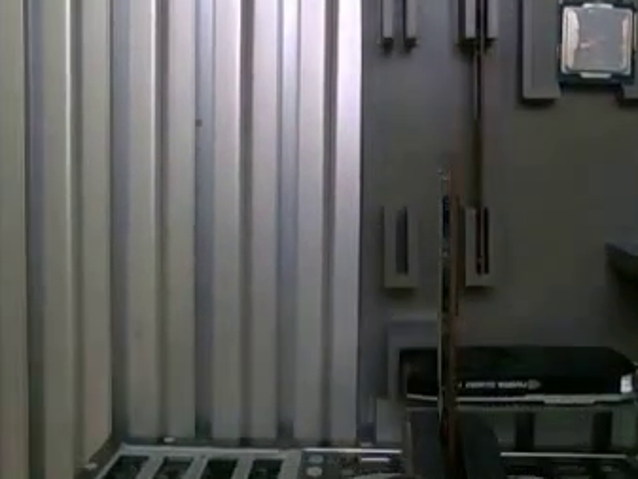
The range from the camera to the spot at (381, 82) is 341 millimetres.
From the lens, the spot at (362, 243) is about 353 millimetres away.
The estimated depth of the spot at (419, 336) from the camera is 329 millimetres.
